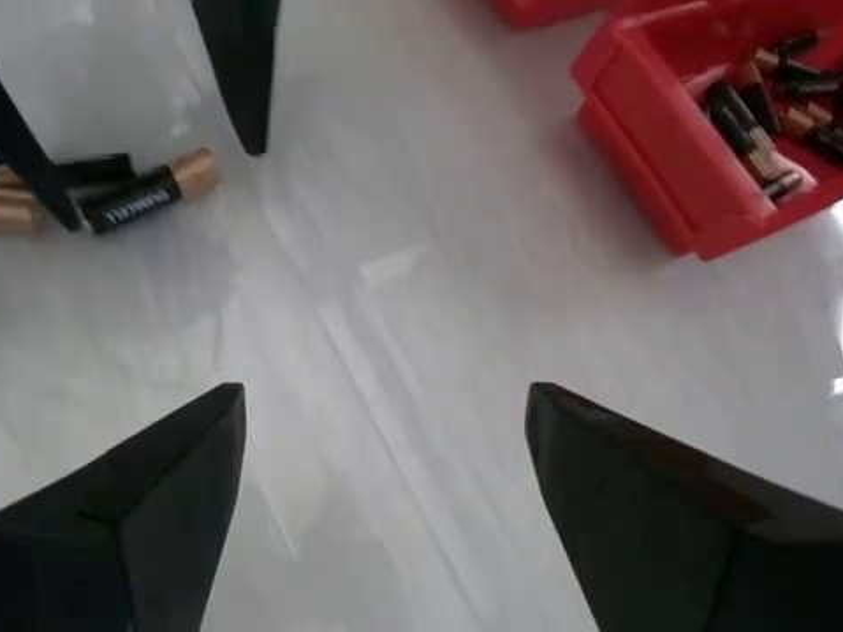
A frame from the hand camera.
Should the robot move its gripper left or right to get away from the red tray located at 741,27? left
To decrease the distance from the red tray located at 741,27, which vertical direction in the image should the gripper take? up
